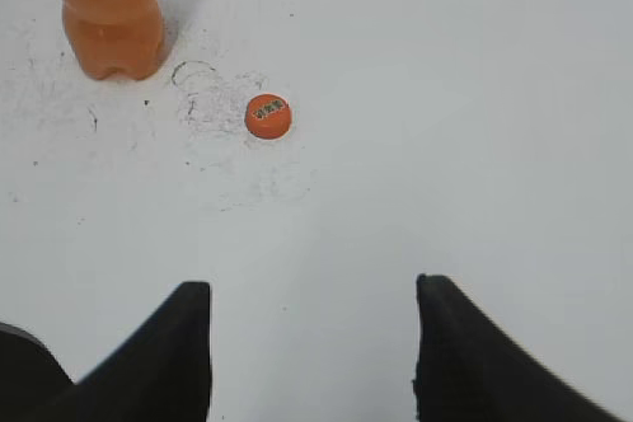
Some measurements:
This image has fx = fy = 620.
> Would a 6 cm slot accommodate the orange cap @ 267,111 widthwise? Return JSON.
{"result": true}
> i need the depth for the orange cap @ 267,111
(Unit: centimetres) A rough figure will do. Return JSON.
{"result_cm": 39}
